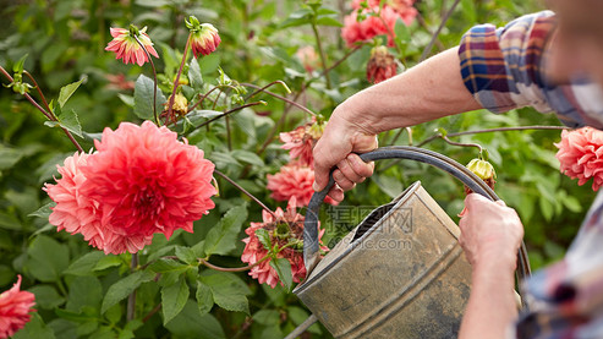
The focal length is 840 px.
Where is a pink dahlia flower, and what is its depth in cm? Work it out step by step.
Position in the image: (132, 189)
Edges: (53, 208), (213, 168)
Apparent size = √((213 - 53)² + (208 - 168)²) = 165 px
Real size ≈ 19.5 cm
Distance = focal length × real size / apparent size = 840 × 19.5 / 165 = 99.3 cm
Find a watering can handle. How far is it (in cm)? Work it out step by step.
Position in the image: (414, 156)
Edges: (308, 207), (494, 192)
Apparent size = √((494 - 308)² + (207 - 192)²) = 187 px
Real size ≈ 22.3 cm
Distance = focal length × real size / apparent size = 840 × 22.3 / 187 = 100.2 cm
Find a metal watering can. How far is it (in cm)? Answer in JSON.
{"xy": [384, 299], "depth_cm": 99.0}
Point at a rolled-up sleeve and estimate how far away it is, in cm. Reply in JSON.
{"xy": [526, 75], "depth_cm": 97.2}
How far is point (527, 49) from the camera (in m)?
0.96
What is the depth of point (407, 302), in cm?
99.2
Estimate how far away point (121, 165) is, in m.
0.96
